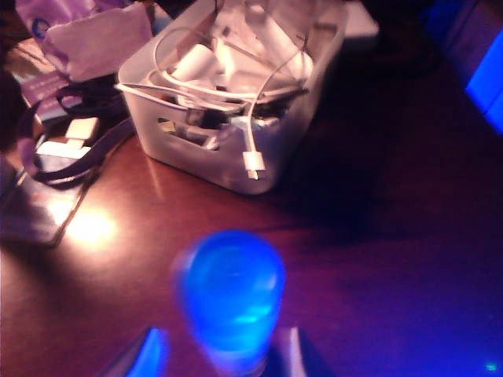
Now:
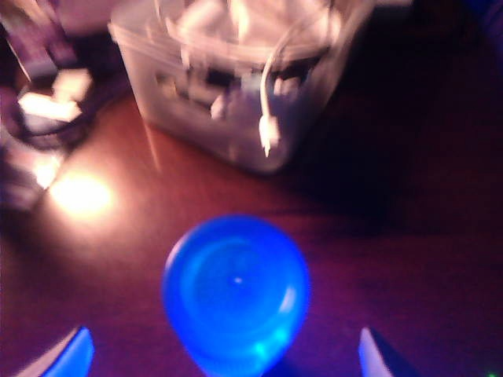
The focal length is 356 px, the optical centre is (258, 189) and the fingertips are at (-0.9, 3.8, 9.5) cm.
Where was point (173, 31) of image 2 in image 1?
[170, 83]
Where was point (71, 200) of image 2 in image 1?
[88, 232]
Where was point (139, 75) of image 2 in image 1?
[143, 120]
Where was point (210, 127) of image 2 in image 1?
[206, 160]
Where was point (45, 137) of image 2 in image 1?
[63, 179]
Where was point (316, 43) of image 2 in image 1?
[290, 87]
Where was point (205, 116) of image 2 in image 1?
[201, 151]
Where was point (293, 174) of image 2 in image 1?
[280, 194]
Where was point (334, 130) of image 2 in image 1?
[315, 153]
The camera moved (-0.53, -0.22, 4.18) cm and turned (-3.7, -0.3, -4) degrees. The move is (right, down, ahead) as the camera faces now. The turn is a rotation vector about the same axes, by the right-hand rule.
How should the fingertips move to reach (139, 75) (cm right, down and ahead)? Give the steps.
Same point in image 1: (143, 120)
Lens distortion: small
Without the rotation = (143, 120) rotated by (3.7, 0.3, 4) degrees = (149, 88)
Shift in y = 88 - 75 = 13 px
Pixels from centre = 88 - 189 = -101 px
Depth = (focal length · move down - pixels from centre · move ahead) / shift = (356 · (-0.22) - (-101) · 4.18) / 13 = (-78.32 - (-422.18)) / 13 = 343.86 / 13 = 26.5 cm
Right of the camera = (x - centre x) · depth / focal length = (139 - 258) · 26.5 / 356 = -8.9 cm
Down from the camera = (y - centre y) · depth / focal length = (75 - 189) · 26.5 / 356 = -8.5 cm
From the fingertips = (right, down, depth) - fingertips = (-8.9, -8.5, 26.5) - (-0.9, 3.8, 9.5) = (-8.0, -12.3, 17.0) cm
Between the fingers? no
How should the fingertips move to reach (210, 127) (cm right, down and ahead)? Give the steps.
Same point in image 1: (206, 160)
Lens distortion: small
Without the rotation = (206, 160) rotated by (3.7, 0.3, 4) degrees = (210, 133)
Shift in y = 133 - 127 = 6 px, too small to triangulate
Depth ≈ 27.2 cm
Right of the camera = (x - centre x) · depth / focal length = (210 - 258) · 27.2 / 356 = -3.7 cm
Down from the camera = (y - centre y) · depth / focal length = (127 - 189) · 27.2 / 356 = -4.7 cm
From the fingertips = (right, down, depth) - fingertips = (-3.7, -4.7, 27.2) - (-0.9, 3.8, 9.5) = (-2.8, -8.5, 17.7) cm
Between the fingers? no
